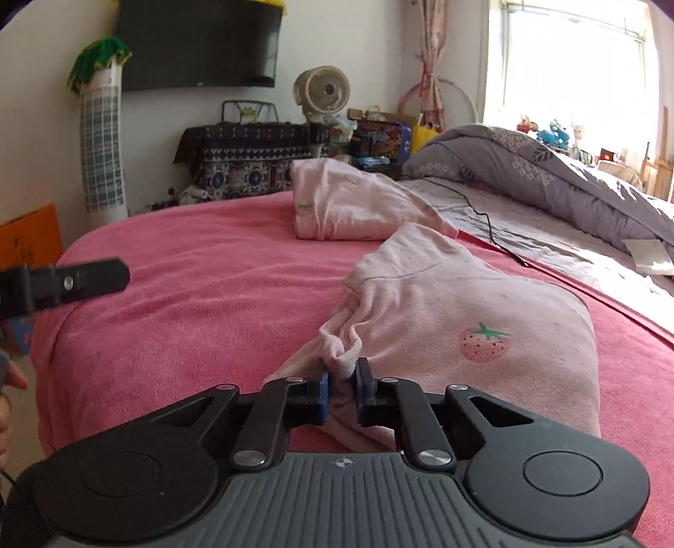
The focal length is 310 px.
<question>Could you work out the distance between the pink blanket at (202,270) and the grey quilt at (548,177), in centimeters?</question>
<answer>~94.6cm</answer>
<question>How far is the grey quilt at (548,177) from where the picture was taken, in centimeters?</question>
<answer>~75.9cm</answer>
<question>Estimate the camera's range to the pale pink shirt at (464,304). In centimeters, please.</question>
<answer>~18.5cm</answer>
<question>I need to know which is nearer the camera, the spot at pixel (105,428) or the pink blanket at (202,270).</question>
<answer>the spot at pixel (105,428)</answer>
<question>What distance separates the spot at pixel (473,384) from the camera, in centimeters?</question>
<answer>~13.7cm</answer>
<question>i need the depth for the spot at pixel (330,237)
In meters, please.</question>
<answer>~0.383m</answer>
